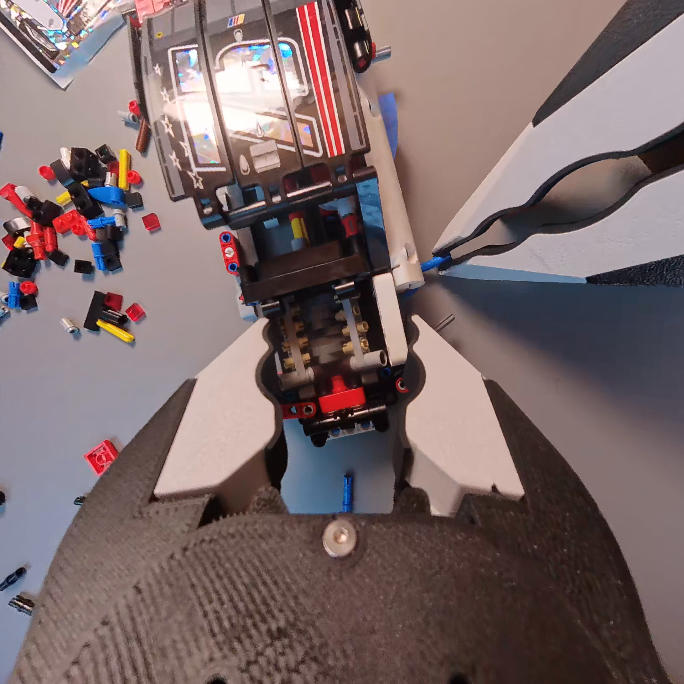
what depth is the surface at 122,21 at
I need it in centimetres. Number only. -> 17.5
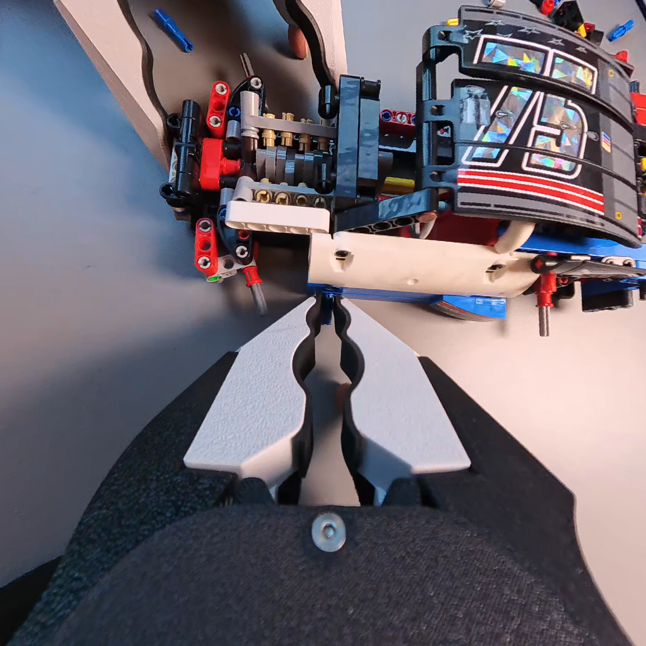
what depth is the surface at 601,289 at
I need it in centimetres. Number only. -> 14.5
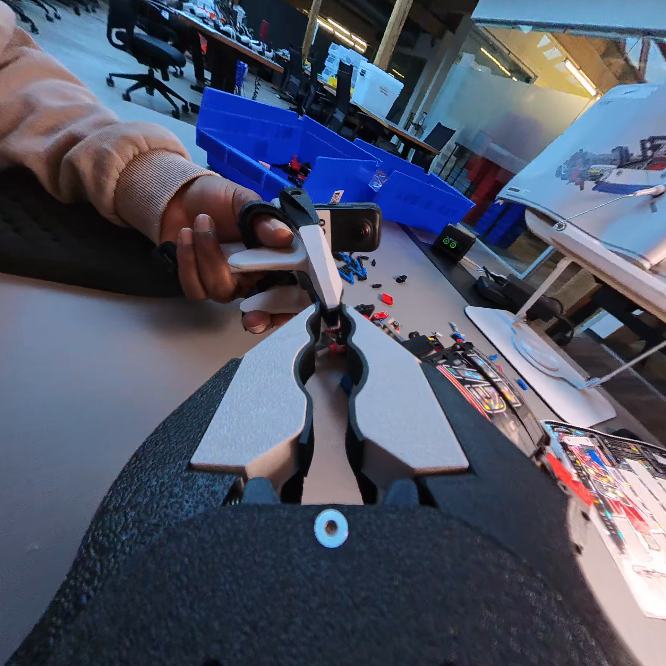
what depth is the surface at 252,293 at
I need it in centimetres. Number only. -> 21.2
